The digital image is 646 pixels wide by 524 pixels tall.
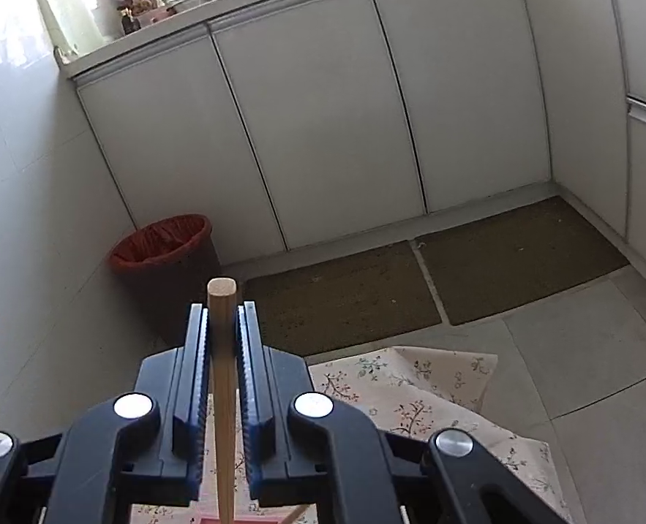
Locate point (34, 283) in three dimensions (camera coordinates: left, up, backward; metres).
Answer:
(0.556, -0.057, -0.750)

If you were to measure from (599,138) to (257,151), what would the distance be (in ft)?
2.79

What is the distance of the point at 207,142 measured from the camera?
3.598 ft

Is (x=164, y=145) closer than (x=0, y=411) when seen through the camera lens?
No

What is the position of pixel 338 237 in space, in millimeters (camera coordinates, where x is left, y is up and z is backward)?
(-43, 69, -1266)

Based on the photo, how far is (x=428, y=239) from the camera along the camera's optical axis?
1.28 meters

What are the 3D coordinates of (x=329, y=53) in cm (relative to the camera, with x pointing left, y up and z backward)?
(-3.1, 49.1, -99.7)

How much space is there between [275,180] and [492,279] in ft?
2.01

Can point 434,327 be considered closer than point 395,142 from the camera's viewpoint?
Yes

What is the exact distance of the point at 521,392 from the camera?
2.506 feet

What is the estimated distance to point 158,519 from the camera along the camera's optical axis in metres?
0.42

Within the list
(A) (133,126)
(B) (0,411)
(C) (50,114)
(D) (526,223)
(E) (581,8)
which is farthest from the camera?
(D) (526,223)

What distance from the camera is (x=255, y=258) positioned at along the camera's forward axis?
129.5 cm

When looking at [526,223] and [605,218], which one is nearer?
[605,218]

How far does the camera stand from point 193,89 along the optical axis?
1.02 metres

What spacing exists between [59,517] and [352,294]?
1.12 metres

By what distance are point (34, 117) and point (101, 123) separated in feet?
0.81

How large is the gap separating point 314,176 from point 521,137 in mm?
590

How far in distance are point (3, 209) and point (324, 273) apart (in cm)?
84.8

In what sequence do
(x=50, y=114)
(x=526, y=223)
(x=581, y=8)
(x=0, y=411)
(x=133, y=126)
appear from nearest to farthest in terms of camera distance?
(x=0, y=411), (x=581, y=8), (x=50, y=114), (x=133, y=126), (x=526, y=223)

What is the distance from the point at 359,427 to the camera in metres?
0.08

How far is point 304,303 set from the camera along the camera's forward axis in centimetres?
118.8

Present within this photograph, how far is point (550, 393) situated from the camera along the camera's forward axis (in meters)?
0.74
